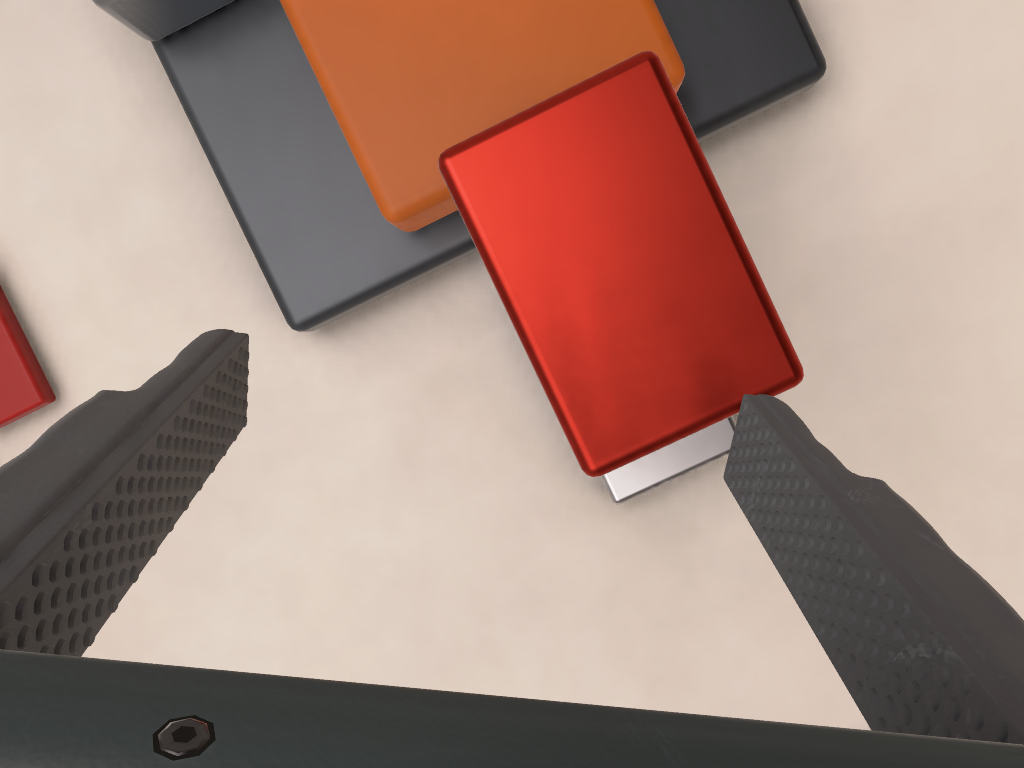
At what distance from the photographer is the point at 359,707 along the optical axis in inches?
2.88

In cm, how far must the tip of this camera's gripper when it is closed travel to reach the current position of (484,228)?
8.5

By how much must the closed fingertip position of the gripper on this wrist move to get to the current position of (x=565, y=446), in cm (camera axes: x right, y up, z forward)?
(3.5, -3.0, 27.2)

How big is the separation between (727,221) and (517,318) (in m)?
0.074

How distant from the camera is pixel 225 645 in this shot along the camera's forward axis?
0.498 metres

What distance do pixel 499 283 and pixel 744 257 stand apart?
0.260ft

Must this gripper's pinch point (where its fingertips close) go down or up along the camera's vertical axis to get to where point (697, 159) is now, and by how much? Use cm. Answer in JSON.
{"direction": "up", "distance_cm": 7.8}

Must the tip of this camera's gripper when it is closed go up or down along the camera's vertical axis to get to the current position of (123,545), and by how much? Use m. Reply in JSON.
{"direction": "down", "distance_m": 0.020}

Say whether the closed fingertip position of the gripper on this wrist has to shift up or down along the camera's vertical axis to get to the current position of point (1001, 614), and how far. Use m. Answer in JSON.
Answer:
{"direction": "down", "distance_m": 0.028}

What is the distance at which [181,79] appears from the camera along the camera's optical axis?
44.9 centimetres

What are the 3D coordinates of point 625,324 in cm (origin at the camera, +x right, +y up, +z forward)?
(3.7, 1.9, 27.1)

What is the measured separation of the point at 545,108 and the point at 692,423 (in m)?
0.112

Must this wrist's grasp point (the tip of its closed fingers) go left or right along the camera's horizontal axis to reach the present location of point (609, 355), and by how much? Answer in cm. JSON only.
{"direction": "right", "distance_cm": 3.6}

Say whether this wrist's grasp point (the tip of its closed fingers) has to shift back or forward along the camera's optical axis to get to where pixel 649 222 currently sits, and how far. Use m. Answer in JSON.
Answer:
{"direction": "forward", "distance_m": 0.061}

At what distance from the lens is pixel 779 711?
0.483m

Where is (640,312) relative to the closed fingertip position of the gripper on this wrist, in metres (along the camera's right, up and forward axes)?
(0.046, 0.029, 0.062)

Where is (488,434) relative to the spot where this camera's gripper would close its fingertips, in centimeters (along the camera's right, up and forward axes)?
(-0.9, -2.3, 27.4)

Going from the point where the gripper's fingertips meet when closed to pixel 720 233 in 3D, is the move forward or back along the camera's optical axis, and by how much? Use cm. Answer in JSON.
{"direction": "forward", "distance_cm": 6.0}

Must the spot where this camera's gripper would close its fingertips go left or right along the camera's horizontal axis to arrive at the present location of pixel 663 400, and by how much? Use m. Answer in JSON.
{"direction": "right", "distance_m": 0.053}

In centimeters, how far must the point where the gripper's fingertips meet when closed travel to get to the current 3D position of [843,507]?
8.7
